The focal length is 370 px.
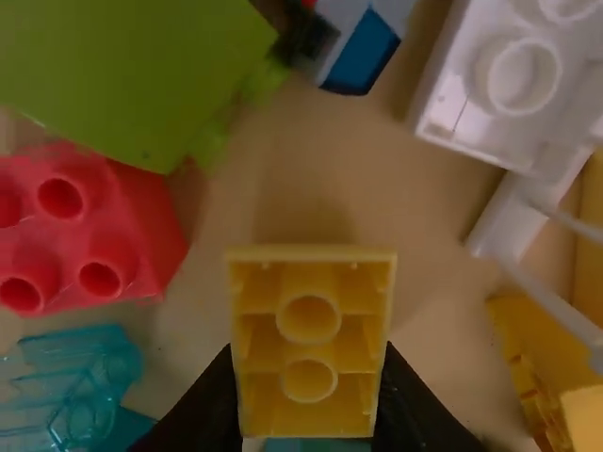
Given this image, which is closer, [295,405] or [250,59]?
[250,59]

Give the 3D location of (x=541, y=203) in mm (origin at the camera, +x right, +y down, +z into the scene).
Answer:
(53, -6, 84)

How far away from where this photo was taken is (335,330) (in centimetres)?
7.5

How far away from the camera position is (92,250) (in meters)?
0.068

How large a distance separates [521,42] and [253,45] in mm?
48

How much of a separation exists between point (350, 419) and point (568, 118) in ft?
0.258

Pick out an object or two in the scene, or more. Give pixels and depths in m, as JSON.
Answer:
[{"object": "yellow block", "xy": [311, 330], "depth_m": 0.076}]

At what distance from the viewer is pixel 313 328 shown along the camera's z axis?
0.076 m

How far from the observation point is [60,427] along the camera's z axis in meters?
0.076

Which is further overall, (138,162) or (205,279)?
(205,279)

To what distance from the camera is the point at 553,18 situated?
0.064m

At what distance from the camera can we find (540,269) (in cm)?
9.7

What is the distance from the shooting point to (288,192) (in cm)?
8.8

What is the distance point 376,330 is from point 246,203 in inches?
1.63

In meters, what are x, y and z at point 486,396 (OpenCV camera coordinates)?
(0.056, 0.053, 0.115)

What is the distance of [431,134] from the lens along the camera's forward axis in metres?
0.070

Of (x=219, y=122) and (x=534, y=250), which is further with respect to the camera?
(x=534, y=250)

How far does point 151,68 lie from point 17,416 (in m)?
0.079
